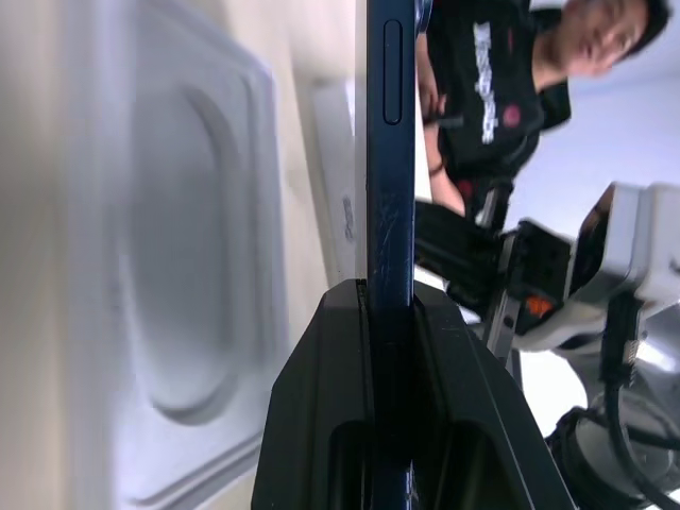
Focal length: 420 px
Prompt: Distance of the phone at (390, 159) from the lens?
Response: About 76mm

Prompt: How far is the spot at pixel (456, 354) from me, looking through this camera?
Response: About 66mm

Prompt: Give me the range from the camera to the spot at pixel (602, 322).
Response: About 174mm

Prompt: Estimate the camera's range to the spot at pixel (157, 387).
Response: About 148mm

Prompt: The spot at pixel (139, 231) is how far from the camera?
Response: About 143mm

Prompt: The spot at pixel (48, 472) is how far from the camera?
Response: About 116mm

